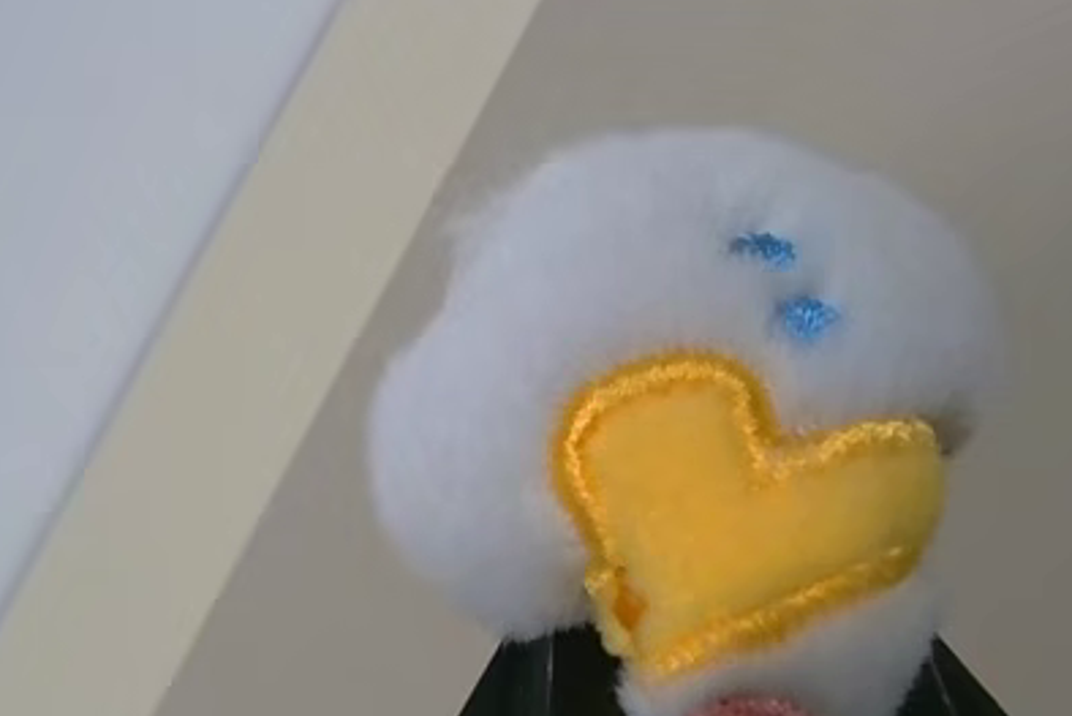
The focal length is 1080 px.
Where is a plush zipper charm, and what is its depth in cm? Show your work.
Pixel: (692, 428)
Endpoints: (373, 467), (929, 648)
Span in the image = sqrt((929 - 373)**2 + (648 - 467)**2) = 585 px
Actual span ~ 3.8 cm
Depth = focal length * actual span / span in the image = 1080 * 3.8 / 585 = 7.0 cm
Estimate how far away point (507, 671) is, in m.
0.072
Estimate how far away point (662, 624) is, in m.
0.063
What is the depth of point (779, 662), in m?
0.061
